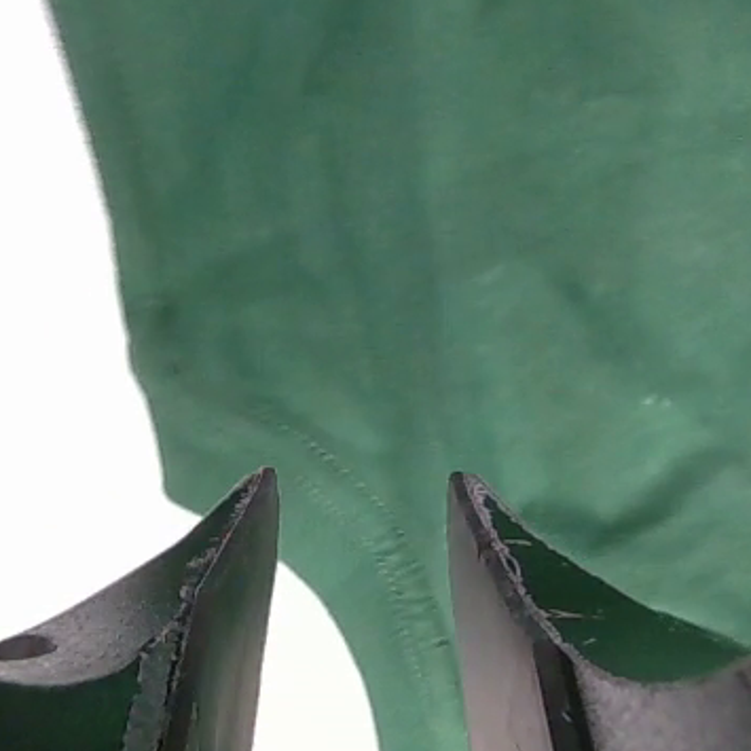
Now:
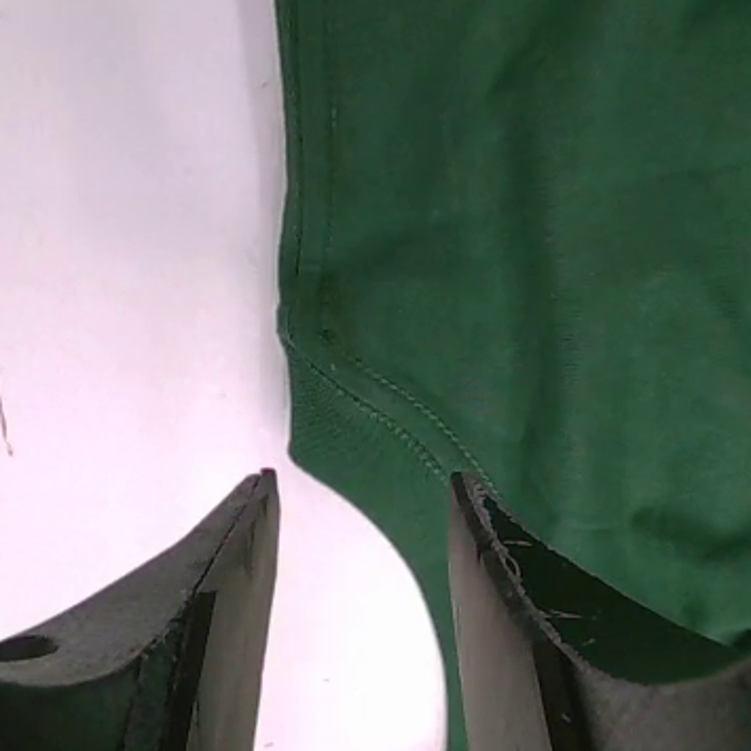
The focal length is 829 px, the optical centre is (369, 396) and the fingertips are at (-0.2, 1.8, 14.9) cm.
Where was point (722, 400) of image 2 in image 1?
[582, 387]
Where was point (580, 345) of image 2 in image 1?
[431, 349]
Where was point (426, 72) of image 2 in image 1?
[225, 89]
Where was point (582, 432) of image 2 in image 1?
[448, 436]
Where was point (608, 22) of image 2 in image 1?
[400, 14]
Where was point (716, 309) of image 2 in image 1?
[559, 296]
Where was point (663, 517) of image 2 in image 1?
[546, 510]
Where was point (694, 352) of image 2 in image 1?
[545, 341]
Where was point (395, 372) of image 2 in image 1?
[252, 397]
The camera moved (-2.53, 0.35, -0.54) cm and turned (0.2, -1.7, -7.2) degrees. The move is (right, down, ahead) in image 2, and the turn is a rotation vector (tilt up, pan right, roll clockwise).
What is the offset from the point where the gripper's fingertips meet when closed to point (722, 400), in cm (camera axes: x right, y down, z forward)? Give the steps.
In image 1: (582, 387)
Lens distortion: small
With the camera's turn undone = (582, 387) rotated by (-0.2, 1.7, 7.2) degrees = (608, 418)
Disparity in x = 608 - 722 = -114 px
Pixels from centre = 608 - 369 = 239 px
Depth = (focal length · move right - pixels from centre · move ahead) / disparity = (829 · (-2.53) - 239 · (-0.54)) / (-114) = (-2097.37 - (-129.06)) / (-114) = -1968.31 / (-114) = 17.3 cm
Right of the camera = (x - centre x) · depth / focal length = (722 - 369) · 17.3 / 829 = 7.4 cm
Down from the camera = (y - centre y) · depth / focal length = (400 - 396) · 17.3 / 829 = 0.1 cm
Offset = (right, down, depth) - fingertips = (7.4, 0.1, 17.3) - (-0.2, 1.8, 14.9) = (7.6, -1.7, 2.4) cm
Between the fingers? no
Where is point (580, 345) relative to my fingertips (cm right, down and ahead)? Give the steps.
In image 1: (431, 349)
Lens distortion: small
With the camera's turn undone = (431, 349) rotated by (-0.2, 1.7, 7.2) degrees = (461, 361)
Disparity in x = 461 - 580 = -119 px
Pixels from centre = 461 - 369 = 92 px
Depth = (focal length · move right - pixels from centre · move ahead) / disparity = (829 · (-2.53) - 92 · (-0.54)) / (-119) = (-2097.37 - (-49.68)) / (-119) = -2047.69 / (-119) = 17.2 cm
Right of the camera = (x - centre x) · depth / focal length = (580 - 369) · 17.2 / 829 = 4.4 cm
Down from the camera = (y - centre y) · depth / focal length = (345 - 396) · 17.2 / 829 = -1.1 cm
Offset = (right, down, depth) - fingertips = (4.4, -1.1, 17.2) - (-0.2, 1.8, 14.9) = (4.6, -2.9, 2.3) cm
Between the fingers? no
